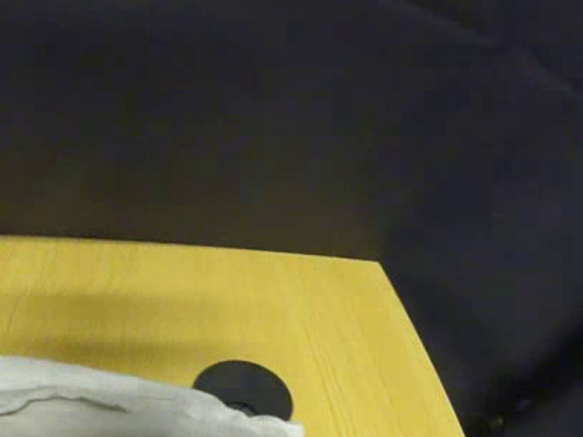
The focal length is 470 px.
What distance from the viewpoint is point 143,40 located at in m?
0.26

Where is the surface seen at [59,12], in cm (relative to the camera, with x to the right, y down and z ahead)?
(-12.8, -15.3, 23.1)

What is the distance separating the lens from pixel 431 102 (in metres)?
0.33

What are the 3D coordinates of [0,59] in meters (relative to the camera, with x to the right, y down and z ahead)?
(-0.175, -0.130, 0.240)

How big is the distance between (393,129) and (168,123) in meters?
0.16

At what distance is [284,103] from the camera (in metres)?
0.31

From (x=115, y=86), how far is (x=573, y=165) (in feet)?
1.31

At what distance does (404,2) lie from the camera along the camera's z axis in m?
0.27

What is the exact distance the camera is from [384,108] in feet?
1.07

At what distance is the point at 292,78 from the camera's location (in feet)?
0.98

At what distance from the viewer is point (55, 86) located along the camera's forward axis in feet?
0.88

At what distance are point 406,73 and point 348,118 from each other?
0.06 metres

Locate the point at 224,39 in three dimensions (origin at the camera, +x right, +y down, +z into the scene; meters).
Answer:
(-0.035, -0.130, 0.269)

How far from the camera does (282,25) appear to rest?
26.8 centimetres

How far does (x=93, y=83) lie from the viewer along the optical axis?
0.28 meters
